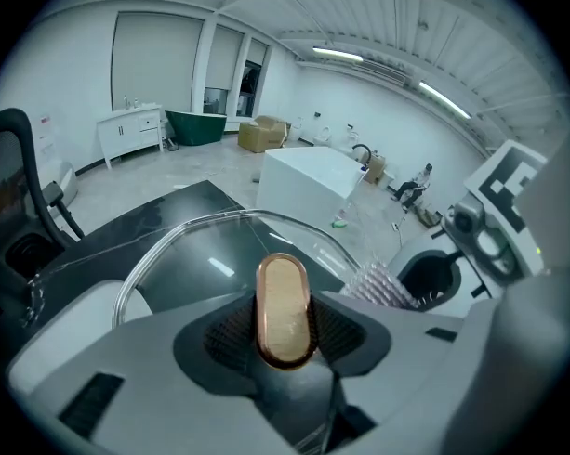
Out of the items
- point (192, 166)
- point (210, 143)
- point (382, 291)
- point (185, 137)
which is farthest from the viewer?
point (210, 143)

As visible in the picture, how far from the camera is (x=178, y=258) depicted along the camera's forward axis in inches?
5.54

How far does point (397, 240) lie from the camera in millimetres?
1685

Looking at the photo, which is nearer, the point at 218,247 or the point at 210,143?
the point at 218,247

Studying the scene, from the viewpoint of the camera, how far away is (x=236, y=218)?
0.677 ft

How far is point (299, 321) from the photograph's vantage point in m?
0.090

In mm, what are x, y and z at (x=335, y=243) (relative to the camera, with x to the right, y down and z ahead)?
(80, 26, 217)

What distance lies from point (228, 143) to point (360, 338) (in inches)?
127.07

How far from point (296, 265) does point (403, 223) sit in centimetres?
297.4

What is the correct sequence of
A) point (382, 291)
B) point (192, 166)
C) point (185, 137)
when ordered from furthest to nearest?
point (185, 137) > point (192, 166) > point (382, 291)

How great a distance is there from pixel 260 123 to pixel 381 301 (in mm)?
3161

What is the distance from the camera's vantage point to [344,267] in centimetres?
19.3

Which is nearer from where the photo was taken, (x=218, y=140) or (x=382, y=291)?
(x=382, y=291)

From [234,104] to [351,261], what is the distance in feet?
13.028

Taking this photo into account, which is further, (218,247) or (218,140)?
(218,140)

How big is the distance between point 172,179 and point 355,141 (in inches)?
170.33

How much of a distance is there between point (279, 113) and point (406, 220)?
4.504 metres

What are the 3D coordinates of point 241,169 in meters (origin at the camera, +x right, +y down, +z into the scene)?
(-0.616, -0.821, 1.840)

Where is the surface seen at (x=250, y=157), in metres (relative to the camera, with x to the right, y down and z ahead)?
(-0.588, -1.206, 2.210)

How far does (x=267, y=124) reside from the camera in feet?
7.738

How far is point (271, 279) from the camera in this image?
103mm

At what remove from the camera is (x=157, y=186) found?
3.885 ft

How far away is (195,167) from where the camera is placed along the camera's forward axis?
1.597m
